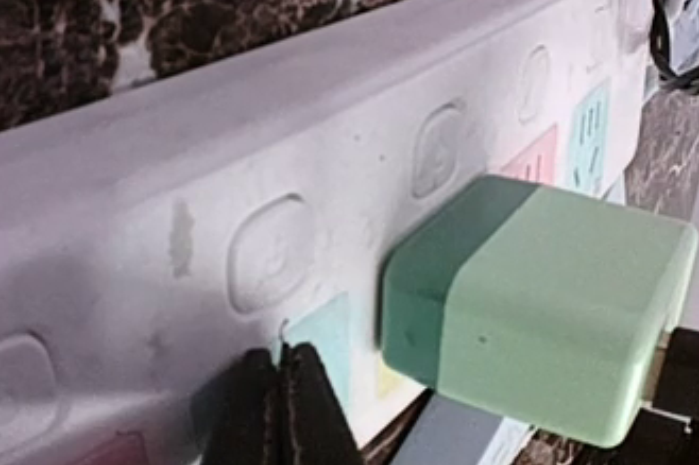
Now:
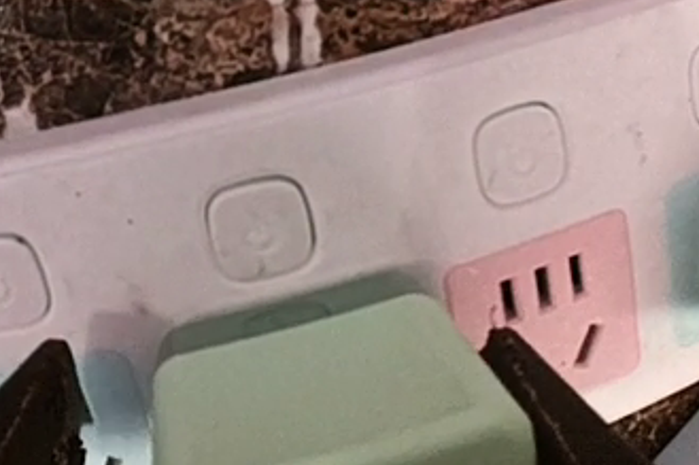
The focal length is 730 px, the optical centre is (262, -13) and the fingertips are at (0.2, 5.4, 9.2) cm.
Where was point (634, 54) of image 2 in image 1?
[576, 17]
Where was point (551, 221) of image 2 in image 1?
[536, 132]
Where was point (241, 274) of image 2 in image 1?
[423, 192]
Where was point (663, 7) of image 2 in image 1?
out of view
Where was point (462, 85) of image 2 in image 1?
[527, 31]
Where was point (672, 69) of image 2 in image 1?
[584, 28]
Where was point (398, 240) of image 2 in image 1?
[486, 151]
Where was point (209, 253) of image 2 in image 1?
[412, 178]
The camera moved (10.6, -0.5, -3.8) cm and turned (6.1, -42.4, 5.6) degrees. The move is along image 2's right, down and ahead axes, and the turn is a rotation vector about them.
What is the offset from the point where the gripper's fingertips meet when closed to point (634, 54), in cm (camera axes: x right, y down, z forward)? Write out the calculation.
In image 1: (576, 17)
Lens distortion: large, but it mostly cancels out here
Without the rotation = (576, 17) rotated by (-6.1, 42.4, -5.6) degrees = (1908, 67)
Disparity in x = 1908 - 634 = 1274 px
Pixels from centre = 1908 - 262 = 1646 px
Depth = (focal length · move right - pixels from centre · move ahead) / disparity = (730 · 10.6 - 1646 · (-3.8)) / 1274 = (7738 - (-6254.8)) / 1274 = 13992.8 / 1274 = 11.0 cm
Right of the camera ≈ 6.2 cm
Down from the camera ≈ 1.1 cm
Offset = (right, down, depth) - fingertips = (6.2, 1.1, 11.0) - (0.2, 5.4, 9.2) = (6.0, -4.3, 1.8) cm
Would closing now pinch that exact spot? no
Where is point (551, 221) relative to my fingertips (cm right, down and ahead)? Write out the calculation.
In image 1: (536, 132)
Lens distortion: large, but it mostly cancels out here
Without the rotation = (536, 132) rotated by (-6.1, 42.4, -5.6) degrees = (1799, 325)
Disparity in x = 1799 - 551 = 1248 px
Pixels from centre = 1799 - 262 = 1537 px
Depth = (focal length · move right - pixels from centre · move ahead) / disparity = (730 · 10.6 - 1537 · (-3.8)) / 1248 = (7738 - (-5840.6)) / 1248 = 13578.6 / 1248 = 10.9 cm
Right of the camera ≈ 4.7 cm
Down from the camera ≈ 3.8 cm
Offset = (right, down, depth) - fingertips = (4.7, 3.8, 10.9) - (0.2, 5.4, 9.2) = (4.5, -1.6, 1.7) cm
Would closing now pinch that exact spot? no
